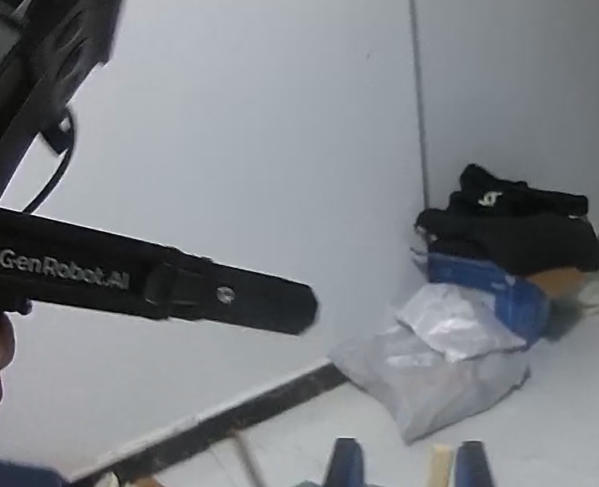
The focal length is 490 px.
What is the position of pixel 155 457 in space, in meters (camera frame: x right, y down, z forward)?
(-0.357, 0.477, 1.051)

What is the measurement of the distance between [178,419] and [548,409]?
892 mm

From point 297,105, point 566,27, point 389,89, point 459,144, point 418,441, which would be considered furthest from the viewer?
point 566,27

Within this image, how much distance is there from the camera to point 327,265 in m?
1.238

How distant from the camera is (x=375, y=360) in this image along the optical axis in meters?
1.178

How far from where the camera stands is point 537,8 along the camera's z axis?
1485mm

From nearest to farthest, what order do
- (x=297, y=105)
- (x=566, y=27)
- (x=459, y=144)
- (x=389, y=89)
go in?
(x=297, y=105)
(x=389, y=89)
(x=459, y=144)
(x=566, y=27)

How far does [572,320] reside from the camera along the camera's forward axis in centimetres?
141.6

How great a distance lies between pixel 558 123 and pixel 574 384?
1044mm

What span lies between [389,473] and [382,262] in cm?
58.0

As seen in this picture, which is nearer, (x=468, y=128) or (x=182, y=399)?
(x=182, y=399)

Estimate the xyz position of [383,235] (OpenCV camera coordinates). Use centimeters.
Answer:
(22.4, -2.2, 131.3)

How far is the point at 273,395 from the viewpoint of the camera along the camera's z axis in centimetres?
119.8

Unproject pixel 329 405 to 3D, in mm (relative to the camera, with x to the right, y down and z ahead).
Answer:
(69, 410, 1211)

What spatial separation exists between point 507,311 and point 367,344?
38.3 centimetres

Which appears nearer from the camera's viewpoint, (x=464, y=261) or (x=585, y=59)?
(x=464, y=261)

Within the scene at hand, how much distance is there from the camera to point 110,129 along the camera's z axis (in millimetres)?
931

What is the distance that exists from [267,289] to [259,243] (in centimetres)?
98.6

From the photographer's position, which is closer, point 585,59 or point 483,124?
point 483,124

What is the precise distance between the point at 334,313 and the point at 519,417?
1.763 ft

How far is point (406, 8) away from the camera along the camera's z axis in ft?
3.979

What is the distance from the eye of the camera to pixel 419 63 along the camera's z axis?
127.2 cm

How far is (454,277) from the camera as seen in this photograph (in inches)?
50.89
